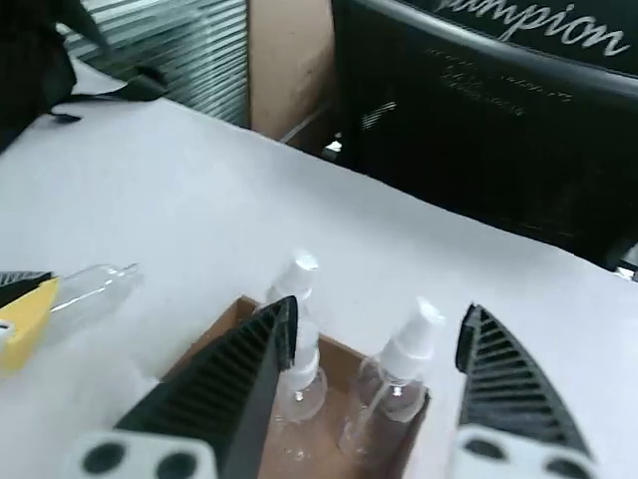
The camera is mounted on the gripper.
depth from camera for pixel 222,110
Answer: 123.1 cm
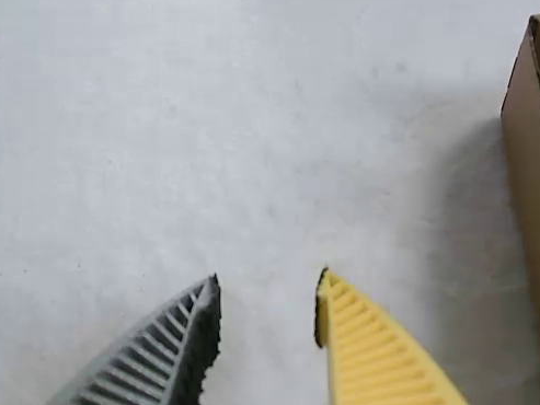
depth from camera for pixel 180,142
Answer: 25.2 cm
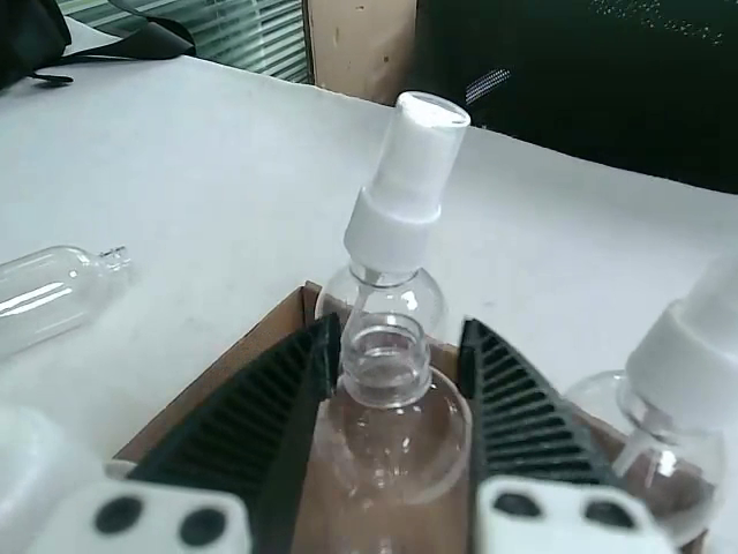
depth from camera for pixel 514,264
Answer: 32.2 cm
